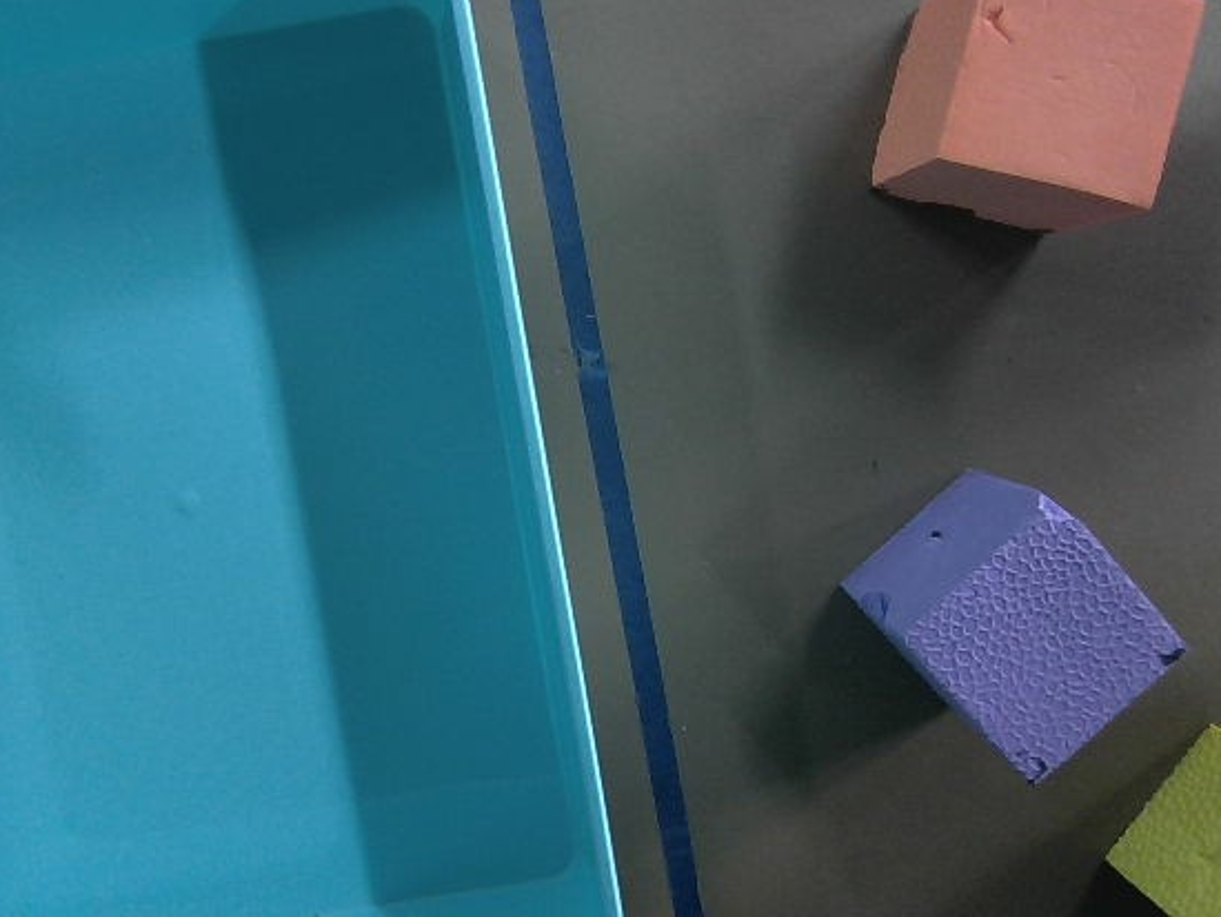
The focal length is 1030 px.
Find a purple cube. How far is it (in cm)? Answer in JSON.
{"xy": [995, 589], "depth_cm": 29.6}
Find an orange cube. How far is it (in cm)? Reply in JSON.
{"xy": [1040, 78], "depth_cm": 28.7}
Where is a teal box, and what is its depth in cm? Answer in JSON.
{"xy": [187, 607], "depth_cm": 35.2}
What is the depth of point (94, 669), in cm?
35.4
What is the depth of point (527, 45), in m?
0.342
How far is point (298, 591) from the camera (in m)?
0.352
